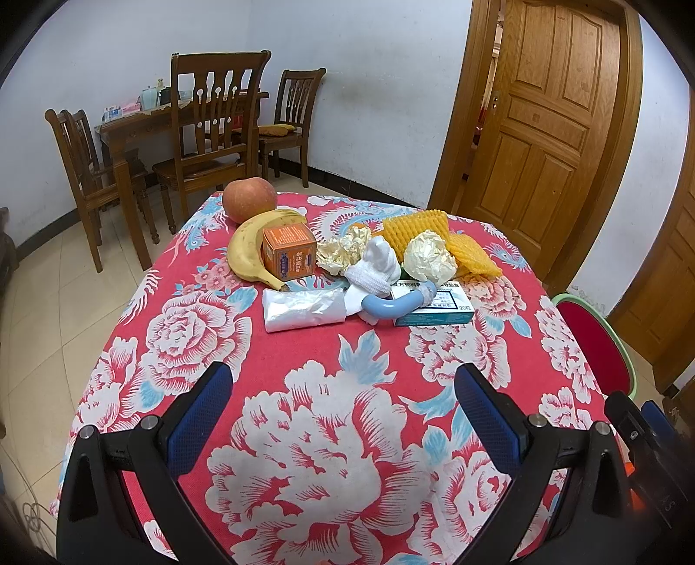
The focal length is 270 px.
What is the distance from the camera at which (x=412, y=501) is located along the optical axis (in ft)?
0.443

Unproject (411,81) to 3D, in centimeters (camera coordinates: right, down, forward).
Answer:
(37.3, -117.4, 115.3)

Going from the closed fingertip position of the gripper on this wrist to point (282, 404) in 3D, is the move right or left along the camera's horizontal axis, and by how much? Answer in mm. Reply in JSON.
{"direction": "left", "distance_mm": 47}

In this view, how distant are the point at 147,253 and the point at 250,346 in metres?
1.191

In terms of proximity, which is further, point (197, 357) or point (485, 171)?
point (485, 171)

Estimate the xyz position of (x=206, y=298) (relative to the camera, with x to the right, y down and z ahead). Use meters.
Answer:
(-0.142, 0.011, 0.247)

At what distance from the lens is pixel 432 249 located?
0.838 ft

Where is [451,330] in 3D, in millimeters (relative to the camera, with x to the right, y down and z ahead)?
(110, 44, 261)

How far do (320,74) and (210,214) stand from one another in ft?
5.383

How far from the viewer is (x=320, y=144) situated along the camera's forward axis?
1.754 m

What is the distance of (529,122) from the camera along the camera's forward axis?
1.081 m

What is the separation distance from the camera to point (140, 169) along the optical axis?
990 mm

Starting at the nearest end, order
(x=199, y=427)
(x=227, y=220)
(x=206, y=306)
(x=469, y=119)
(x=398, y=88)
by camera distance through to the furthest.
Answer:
(x=199, y=427) → (x=206, y=306) → (x=227, y=220) → (x=469, y=119) → (x=398, y=88)

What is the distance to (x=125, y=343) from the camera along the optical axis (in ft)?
0.616

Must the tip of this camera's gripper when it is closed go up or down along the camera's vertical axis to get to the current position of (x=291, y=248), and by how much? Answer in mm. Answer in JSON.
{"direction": "up", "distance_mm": 74}

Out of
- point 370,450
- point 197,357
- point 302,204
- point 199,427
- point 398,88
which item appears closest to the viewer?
point 199,427

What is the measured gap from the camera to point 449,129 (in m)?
1.178

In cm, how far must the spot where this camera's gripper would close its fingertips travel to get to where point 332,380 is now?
8.4

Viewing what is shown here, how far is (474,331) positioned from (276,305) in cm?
20.5

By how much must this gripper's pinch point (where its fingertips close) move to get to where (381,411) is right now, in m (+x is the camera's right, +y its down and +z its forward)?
(0.028, 0.059, 0.058)

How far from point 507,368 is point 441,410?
0.096m

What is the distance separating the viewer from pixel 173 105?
63.4cm

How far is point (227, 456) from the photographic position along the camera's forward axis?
0.471ft

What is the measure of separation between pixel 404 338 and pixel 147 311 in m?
0.263

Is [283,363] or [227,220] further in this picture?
[227,220]

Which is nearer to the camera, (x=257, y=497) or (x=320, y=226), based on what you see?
(x=257, y=497)

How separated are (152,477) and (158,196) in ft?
7.574
